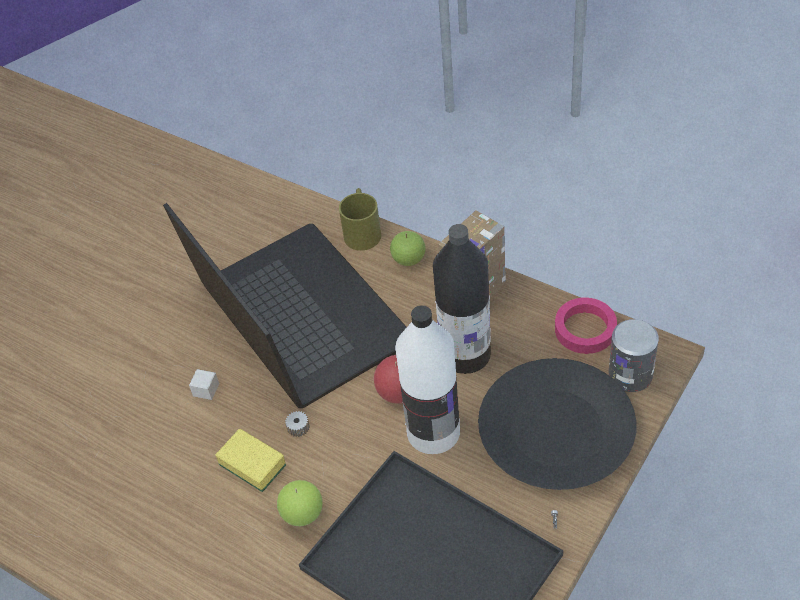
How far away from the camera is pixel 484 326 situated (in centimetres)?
192.5

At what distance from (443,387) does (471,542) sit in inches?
9.62

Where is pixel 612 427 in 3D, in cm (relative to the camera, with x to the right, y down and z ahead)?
(34.5, 20.7, 189.7)

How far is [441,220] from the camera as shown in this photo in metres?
3.28

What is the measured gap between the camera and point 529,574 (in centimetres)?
175.1

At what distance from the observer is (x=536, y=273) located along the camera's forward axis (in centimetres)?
313.2

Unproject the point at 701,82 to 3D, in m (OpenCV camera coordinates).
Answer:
(0.920, -0.664, 3.566)

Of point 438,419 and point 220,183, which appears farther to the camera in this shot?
point 220,183

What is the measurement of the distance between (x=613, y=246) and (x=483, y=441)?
1.41 meters

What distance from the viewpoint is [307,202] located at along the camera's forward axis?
2293mm

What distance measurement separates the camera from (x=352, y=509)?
1845 mm

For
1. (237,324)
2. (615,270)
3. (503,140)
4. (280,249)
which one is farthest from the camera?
(503,140)

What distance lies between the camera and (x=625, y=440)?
6.130 feet

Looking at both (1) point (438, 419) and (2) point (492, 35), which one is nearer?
(1) point (438, 419)

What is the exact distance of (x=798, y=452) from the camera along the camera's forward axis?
8.927 feet

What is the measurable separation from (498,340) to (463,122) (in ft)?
5.30

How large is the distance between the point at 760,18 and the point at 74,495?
277.2 centimetres
